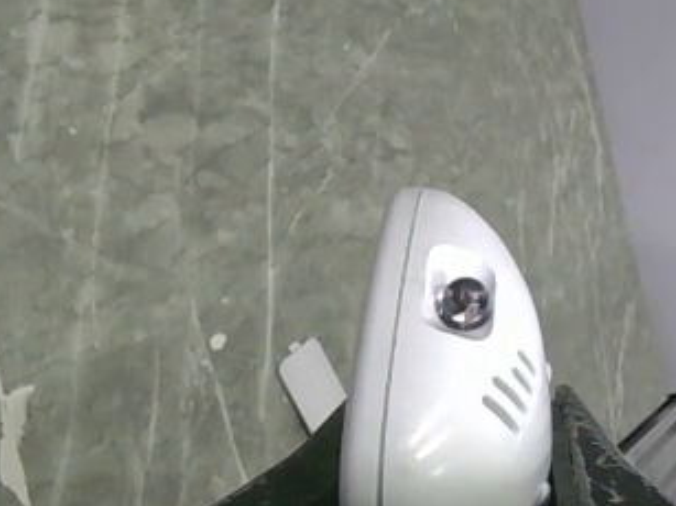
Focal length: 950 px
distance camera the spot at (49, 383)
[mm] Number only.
276
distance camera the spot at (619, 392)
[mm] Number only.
657
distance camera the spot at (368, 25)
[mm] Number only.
466
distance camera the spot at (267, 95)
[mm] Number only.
386
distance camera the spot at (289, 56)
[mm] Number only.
406
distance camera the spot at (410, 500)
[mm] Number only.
88
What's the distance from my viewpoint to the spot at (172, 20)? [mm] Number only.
351
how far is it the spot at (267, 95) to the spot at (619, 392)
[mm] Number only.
388
